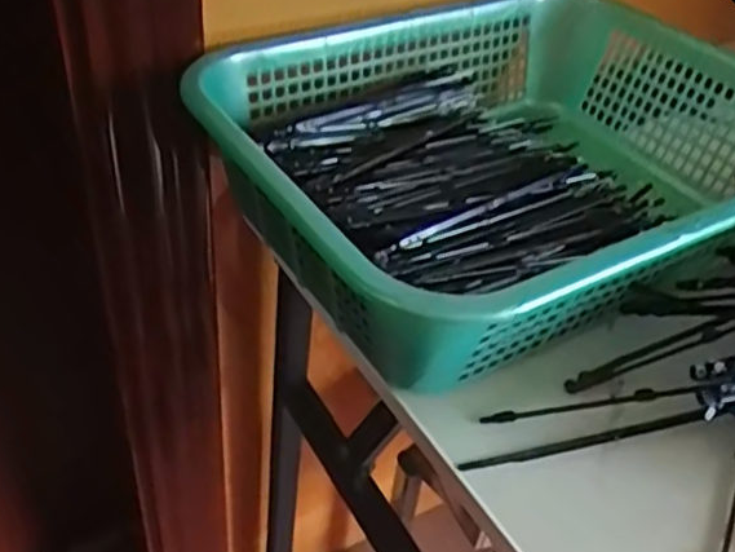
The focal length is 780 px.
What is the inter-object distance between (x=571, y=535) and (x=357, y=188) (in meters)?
0.22

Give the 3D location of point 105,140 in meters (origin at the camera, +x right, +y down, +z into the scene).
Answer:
(-0.191, -0.099, 0.561)

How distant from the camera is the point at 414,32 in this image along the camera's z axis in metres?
0.62

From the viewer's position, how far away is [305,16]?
60.4 cm

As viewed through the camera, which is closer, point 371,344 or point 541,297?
point 541,297

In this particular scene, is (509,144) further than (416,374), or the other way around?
(509,144)

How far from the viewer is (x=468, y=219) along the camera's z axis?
44.7 cm

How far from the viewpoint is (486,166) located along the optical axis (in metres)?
0.52

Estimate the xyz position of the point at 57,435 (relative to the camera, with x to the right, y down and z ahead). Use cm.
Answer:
(-54.0, 27.7, 133.2)

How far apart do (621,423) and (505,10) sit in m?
0.38

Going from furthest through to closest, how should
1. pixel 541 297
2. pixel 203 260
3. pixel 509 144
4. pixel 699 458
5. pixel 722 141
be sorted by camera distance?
1. pixel 203 260
2. pixel 722 141
3. pixel 509 144
4. pixel 699 458
5. pixel 541 297

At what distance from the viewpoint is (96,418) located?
136.2 centimetres

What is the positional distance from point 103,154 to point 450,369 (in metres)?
0.31

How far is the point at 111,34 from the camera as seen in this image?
20.26 inches

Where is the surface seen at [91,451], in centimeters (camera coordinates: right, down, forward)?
(-50.4, 32.0, 139.7)

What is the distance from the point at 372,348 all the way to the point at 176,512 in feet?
1.65

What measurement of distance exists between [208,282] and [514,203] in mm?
327

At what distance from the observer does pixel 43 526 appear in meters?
1.38

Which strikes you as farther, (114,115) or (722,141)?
(722,141)

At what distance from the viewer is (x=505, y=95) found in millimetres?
700

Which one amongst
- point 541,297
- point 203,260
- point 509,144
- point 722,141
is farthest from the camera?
point 203,260

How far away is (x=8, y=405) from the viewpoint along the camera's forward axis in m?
1.25

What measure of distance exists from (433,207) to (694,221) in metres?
0.14
